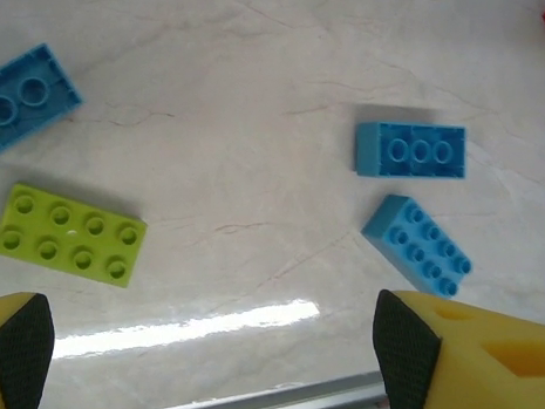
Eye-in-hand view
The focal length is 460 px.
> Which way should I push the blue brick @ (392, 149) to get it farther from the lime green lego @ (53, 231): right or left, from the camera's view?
right
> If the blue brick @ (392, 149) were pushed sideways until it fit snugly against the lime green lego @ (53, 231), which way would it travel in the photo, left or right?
left
